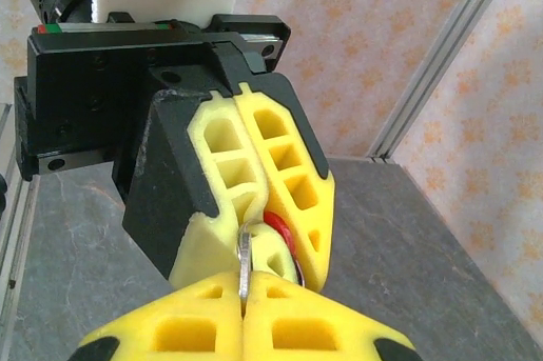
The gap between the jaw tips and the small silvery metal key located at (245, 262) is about 1.0 cm.
